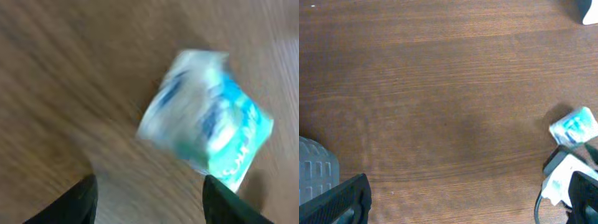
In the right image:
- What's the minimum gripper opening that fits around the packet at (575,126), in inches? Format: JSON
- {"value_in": 2.1}
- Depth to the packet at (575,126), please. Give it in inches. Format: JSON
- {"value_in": 13.6}
